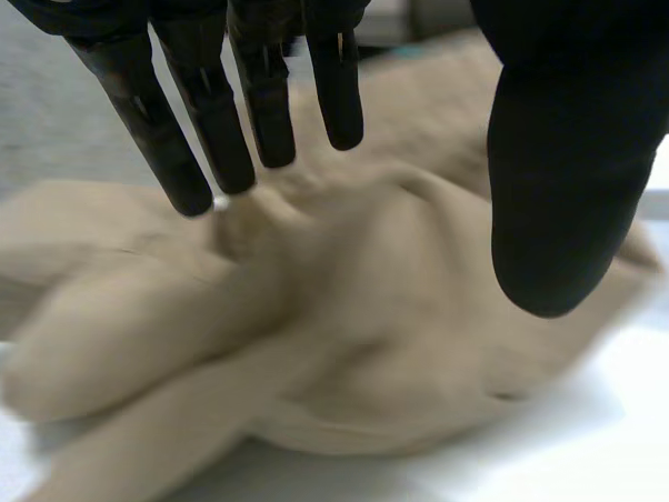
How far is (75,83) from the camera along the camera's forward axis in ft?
2.055

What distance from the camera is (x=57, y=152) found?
24.33 inches

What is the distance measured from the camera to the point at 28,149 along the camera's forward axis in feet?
1.943

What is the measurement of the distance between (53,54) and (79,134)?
4.24 inches

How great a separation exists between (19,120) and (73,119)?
6.7cm

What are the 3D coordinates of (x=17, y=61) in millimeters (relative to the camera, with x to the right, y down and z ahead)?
(-416, -249, 575)

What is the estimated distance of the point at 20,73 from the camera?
579 millimetres

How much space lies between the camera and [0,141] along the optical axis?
0.569 meters

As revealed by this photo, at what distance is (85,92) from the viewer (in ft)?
2.090

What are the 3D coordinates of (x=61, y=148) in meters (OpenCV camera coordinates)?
(-0.388, -0.146, 0.621)

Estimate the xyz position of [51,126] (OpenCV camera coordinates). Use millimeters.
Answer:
(-395, -175, 609)

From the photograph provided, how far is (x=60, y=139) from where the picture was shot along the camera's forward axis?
0.620 metres

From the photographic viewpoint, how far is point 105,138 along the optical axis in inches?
26.11

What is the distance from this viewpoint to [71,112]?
0.626m
